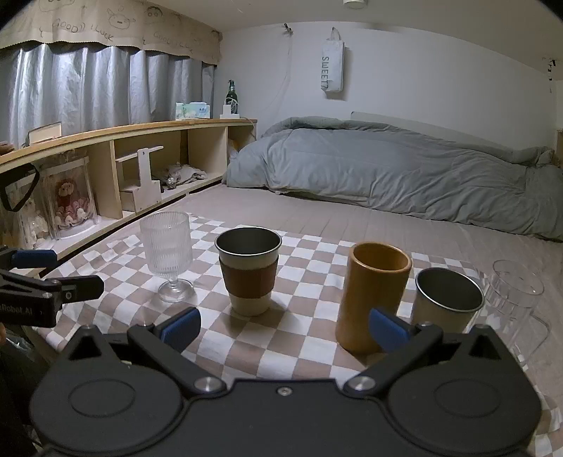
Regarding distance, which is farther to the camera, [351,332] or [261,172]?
[261,172]

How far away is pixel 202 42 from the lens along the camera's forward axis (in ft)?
3.805

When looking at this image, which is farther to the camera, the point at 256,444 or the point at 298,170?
the point at 298,170

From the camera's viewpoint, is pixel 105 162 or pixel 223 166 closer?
pixel 105 162

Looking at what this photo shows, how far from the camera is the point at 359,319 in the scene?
10.69 inches

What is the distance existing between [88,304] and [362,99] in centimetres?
149.7

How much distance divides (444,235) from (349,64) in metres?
1.062

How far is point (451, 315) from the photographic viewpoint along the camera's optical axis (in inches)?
8.40

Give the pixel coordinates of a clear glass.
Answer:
[513, 291]

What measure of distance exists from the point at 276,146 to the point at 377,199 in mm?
516

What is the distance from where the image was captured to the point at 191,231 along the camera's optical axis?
1.928 feet

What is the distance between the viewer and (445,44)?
952 mm

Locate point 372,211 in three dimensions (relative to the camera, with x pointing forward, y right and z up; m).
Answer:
(1.041, 0.352, 0.131)

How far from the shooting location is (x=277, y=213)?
94.2 cm

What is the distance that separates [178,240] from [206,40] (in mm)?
1542

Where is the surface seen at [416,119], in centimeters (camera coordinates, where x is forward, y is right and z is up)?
(121.7, 71.7, 69.1)

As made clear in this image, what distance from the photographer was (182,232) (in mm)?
335

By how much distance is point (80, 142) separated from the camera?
49.2 centimetres
